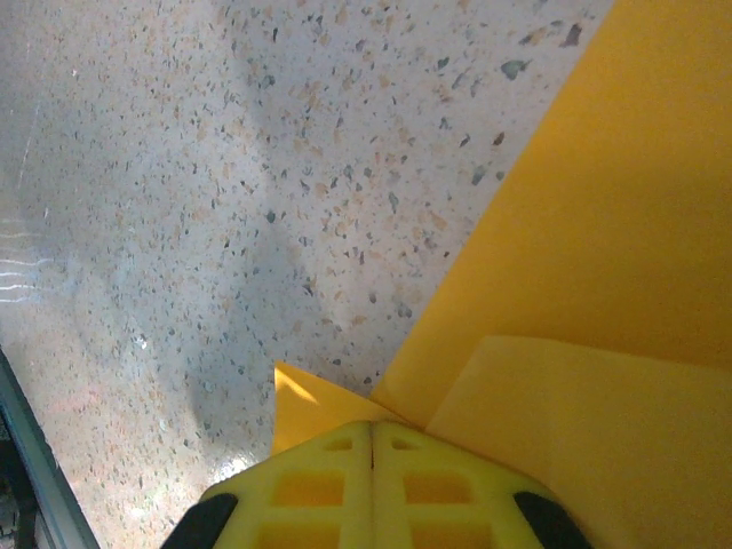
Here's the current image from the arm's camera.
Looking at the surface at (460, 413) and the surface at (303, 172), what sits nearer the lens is the surface at (460, 413).
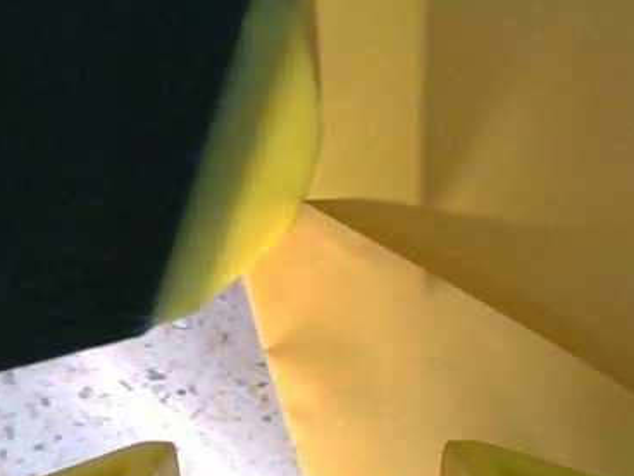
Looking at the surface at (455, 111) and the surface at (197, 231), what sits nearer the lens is the surface at (197, 231).
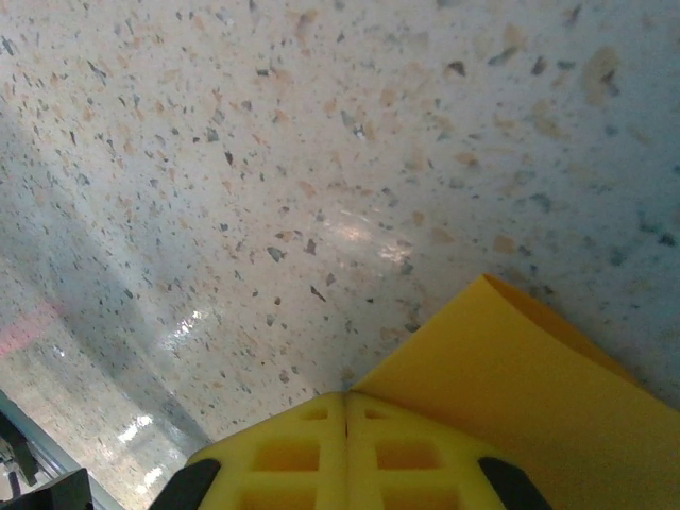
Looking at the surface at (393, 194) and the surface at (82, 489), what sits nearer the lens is the surface at (393, 194).
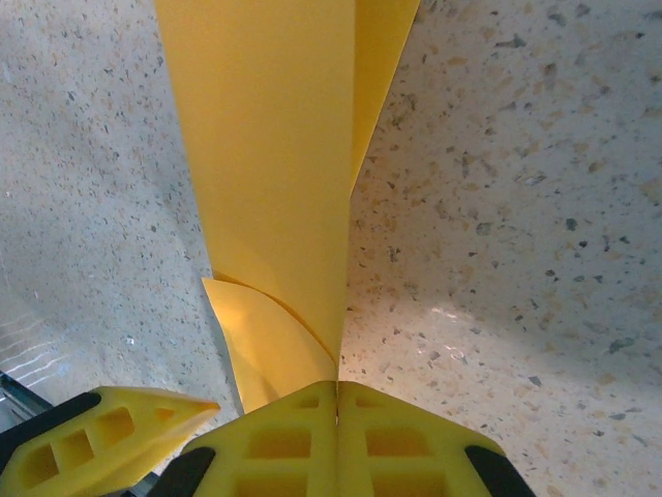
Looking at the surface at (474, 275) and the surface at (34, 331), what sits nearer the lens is the surface at (474, 275).
